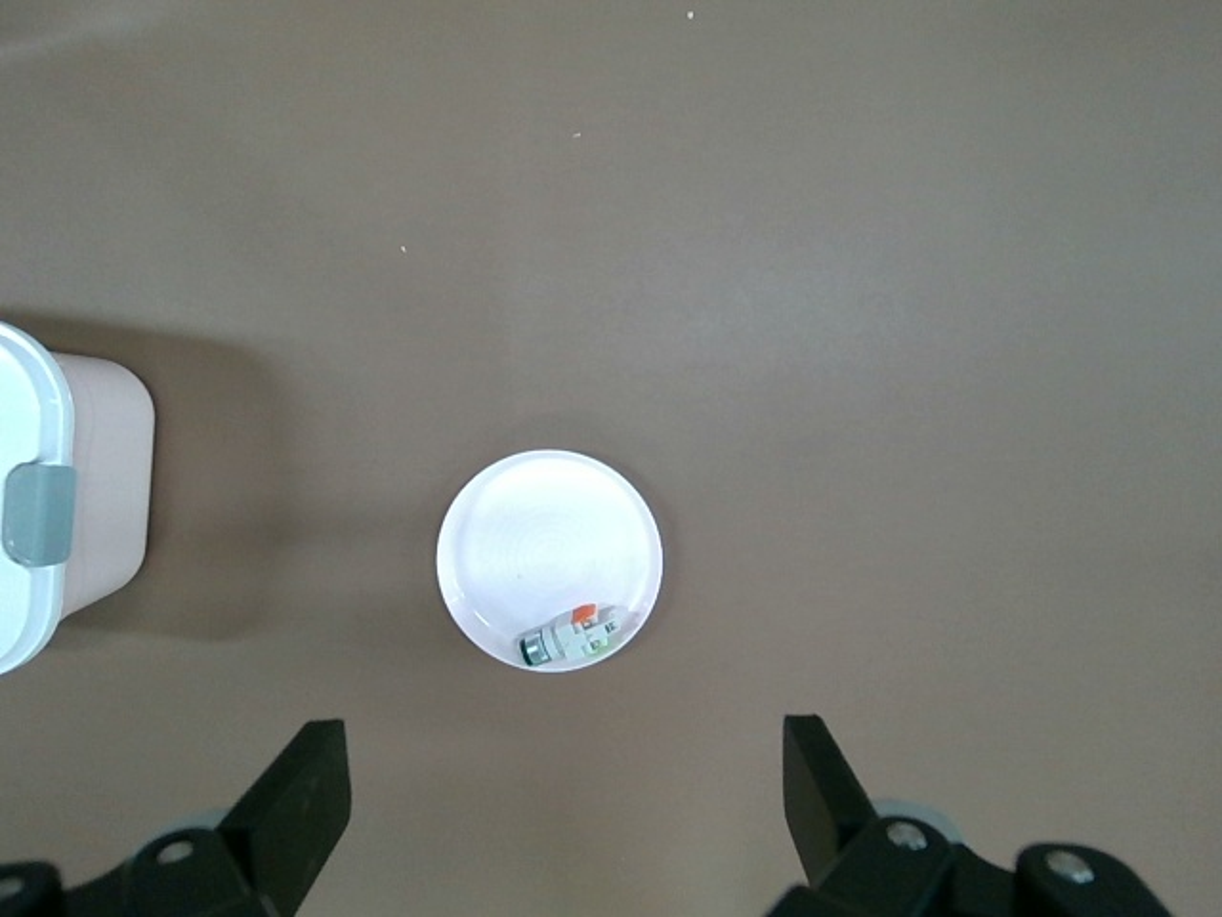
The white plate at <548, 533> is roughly 7.2 inches across.
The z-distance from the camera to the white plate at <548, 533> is 24.1 inches.
